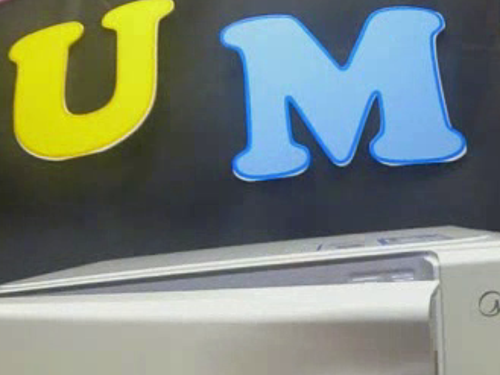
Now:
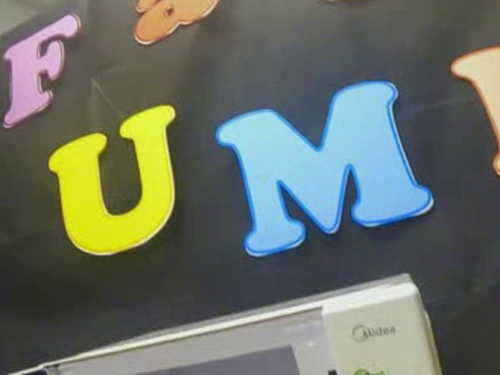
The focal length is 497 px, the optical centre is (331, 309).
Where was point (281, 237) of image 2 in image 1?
[280, 162]
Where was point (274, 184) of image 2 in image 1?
[282, 99]
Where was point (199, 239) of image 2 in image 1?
[176, 152]
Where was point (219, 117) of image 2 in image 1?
[228, 17]
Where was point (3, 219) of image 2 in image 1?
out of view
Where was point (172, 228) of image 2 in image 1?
[144, 136]
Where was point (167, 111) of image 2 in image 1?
[165, 4]
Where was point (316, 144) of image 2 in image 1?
[341, 63]
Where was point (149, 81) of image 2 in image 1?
out of view
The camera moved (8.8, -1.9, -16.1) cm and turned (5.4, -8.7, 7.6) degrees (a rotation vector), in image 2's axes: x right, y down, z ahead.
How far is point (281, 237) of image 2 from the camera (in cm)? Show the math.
Match in image 1: (280, 162)
Lens distortion: too large to triangulate
Estimated depth: about 85.1 cm
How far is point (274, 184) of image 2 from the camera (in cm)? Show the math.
Match in image 1: (282, 99)
Lens distortion: too large to triangulate
Estimated depth: about 84.7 cm
